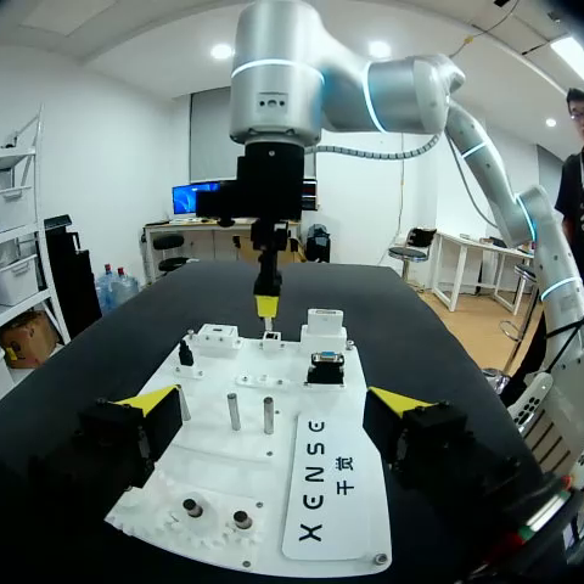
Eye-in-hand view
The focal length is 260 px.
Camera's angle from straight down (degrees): 70
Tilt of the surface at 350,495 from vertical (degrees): 90
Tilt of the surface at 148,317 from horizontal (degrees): 0
